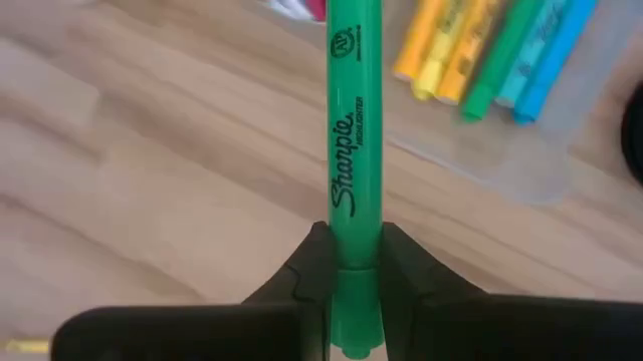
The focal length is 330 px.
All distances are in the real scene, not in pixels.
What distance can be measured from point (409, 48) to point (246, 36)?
0.437ft

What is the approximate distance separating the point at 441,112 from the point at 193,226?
23.5 cm

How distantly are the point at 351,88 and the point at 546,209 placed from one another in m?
0.246

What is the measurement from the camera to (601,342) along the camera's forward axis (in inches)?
1.40

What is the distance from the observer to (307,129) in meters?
0.275

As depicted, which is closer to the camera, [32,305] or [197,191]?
[197,191]

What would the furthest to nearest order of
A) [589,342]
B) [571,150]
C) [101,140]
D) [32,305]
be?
[32,305] > [101,140] > [571,150] > [589,342]

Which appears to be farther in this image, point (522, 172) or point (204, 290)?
point (204, 290)

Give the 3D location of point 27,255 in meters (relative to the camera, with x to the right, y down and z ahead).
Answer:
(-0.288, 0.072, 0.320)

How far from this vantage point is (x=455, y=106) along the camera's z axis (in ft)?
0.842

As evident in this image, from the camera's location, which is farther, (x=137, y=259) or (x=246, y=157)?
(x=137, y=259)

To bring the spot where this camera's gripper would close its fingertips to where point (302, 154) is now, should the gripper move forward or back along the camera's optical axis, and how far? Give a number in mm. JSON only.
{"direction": "forward", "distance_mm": 168}

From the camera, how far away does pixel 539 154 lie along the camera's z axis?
0.840 ft

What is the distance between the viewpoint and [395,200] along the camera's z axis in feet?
0.896

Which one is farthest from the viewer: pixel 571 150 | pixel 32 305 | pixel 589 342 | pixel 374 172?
pixel 32 305

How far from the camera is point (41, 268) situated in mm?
320

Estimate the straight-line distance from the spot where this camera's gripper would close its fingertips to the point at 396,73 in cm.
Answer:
18.2

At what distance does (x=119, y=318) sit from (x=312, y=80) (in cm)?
25.6

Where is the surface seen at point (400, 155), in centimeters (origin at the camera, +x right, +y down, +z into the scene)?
(6.7, -2.2, 26.9)

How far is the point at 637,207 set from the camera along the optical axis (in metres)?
0.253

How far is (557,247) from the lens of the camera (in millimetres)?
263

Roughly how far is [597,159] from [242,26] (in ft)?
0.994

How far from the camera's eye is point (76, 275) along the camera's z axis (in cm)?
31.6

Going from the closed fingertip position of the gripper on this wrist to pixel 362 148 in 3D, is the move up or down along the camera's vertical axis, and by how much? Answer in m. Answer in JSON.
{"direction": "up", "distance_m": 0.028}

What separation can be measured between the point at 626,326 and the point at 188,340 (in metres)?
0.048

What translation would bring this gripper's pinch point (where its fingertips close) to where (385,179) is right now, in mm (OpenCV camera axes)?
(45, -21, 163)

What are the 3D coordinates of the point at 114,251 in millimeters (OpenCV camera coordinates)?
(-195, 65, 308)
